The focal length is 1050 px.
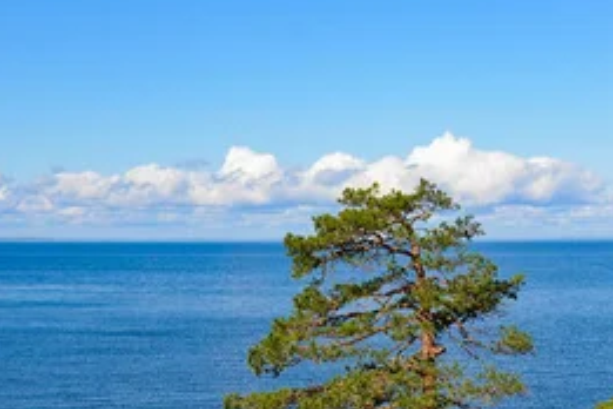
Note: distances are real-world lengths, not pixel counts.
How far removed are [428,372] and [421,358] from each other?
2.59 feet

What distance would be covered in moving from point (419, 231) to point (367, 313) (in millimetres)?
2567

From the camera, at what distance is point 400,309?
92.3 feet

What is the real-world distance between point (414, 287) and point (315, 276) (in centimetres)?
308

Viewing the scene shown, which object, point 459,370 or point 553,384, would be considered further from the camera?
point 553,384

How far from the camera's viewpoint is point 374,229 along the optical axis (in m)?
27.7

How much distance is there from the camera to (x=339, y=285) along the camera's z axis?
28.0 metres

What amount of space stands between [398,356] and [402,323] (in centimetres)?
150

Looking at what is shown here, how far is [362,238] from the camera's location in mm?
27904

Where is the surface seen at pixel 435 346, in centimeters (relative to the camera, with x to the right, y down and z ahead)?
(341, 372, 2780)

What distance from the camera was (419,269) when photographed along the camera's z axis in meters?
27.9

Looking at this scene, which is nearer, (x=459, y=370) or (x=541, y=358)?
(x=459, y=370)

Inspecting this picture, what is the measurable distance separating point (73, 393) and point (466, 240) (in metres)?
51.0

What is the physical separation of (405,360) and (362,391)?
158 cm

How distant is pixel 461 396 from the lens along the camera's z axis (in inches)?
1031

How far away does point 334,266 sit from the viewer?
2853 centimetres

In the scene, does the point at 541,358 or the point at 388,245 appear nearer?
the point at 388,245

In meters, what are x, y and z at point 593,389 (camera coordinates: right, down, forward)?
(17.55, 11.27, 64.18)

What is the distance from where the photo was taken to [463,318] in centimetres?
2769

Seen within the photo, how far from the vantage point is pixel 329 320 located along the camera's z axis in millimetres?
27567

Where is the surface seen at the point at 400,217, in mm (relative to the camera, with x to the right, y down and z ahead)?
(2490, 336, 27739)
